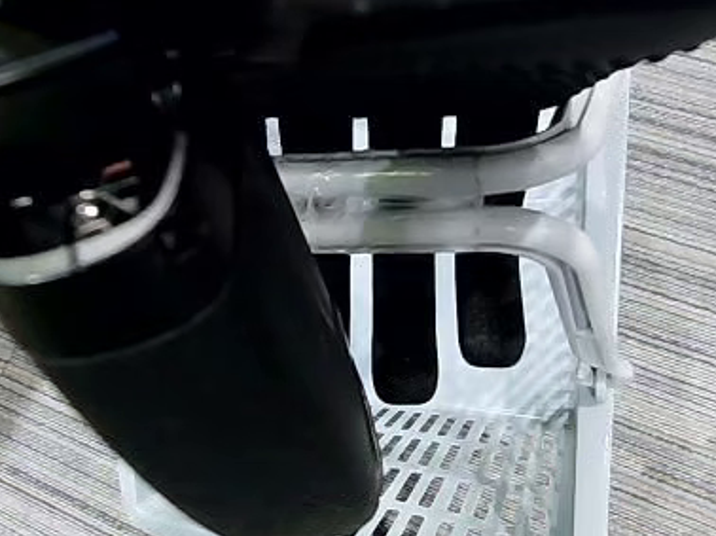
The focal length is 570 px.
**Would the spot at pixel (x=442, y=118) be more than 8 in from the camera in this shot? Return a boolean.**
false

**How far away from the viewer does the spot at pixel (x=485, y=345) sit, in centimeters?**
13.4 cm, roughly.

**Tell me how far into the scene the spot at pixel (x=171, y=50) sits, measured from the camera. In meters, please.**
I'd say 0.054 m.

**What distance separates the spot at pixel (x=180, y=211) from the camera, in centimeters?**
It's 5.5 cm away.

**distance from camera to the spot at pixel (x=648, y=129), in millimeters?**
690 mm from the camera.

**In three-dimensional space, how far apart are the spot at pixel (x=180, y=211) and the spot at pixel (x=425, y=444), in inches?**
The distance is about 15.4 in.

